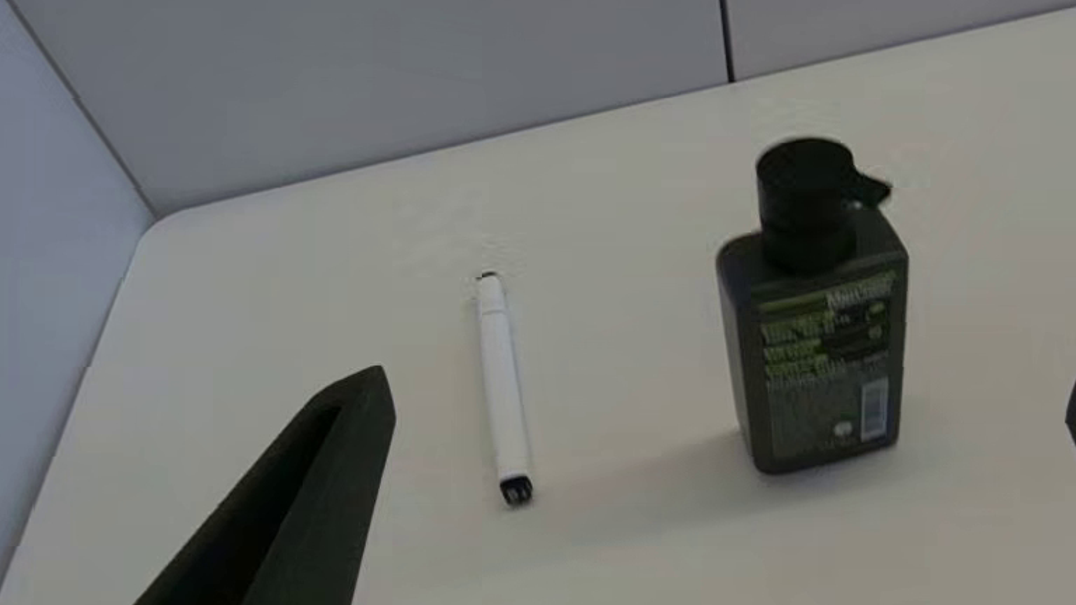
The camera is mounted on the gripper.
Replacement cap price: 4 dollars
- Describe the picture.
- A white marker with black ends and a dark bottle with a black cap sit on a pale surface, with dark gripper fingers at the edges of the view.
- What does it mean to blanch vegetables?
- Boil briefly, then cool in ice water
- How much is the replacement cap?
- 4 dollars
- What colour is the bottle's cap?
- Black
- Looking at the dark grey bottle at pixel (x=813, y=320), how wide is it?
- 6.6 centimetres
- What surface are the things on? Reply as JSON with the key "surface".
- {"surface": "plain white tabletop"}
